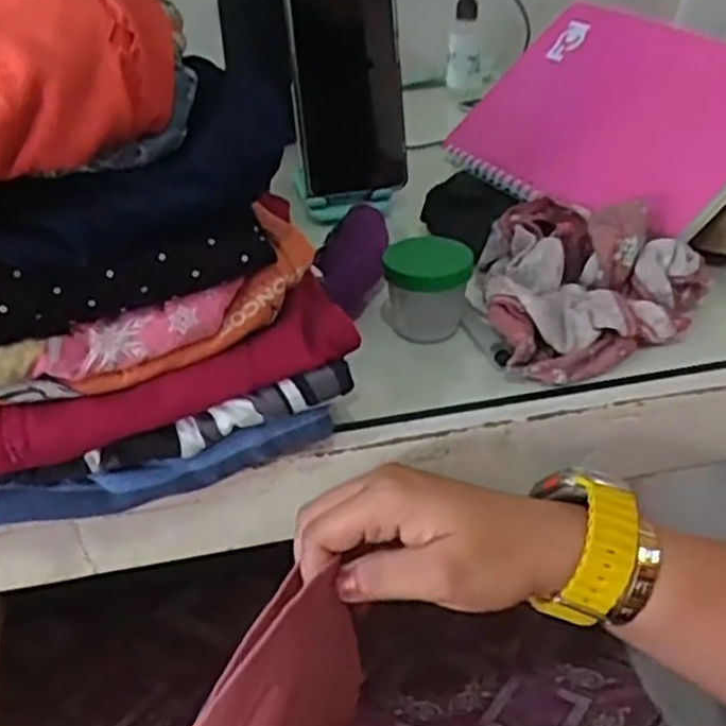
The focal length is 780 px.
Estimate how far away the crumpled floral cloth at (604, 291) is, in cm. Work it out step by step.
Edge pixels: (474, 280), (707, 280)
Physical size: about 13.5 cm
Size in pixels = 707 - 474 = 233 px
Distance = focal length * physical size / size in pixels = 780 * 13.5 / 233 = 45.2 cm
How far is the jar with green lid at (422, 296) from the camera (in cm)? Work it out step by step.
Edge pixels: (427, 234), (427, 343)
Physical size: about 6.3 cm
Size in pixels = 343 - 234 = 109 px
Distance = focal length * physical size / size in pixels = 780 * 6.3 / 109 = 45.1 cm
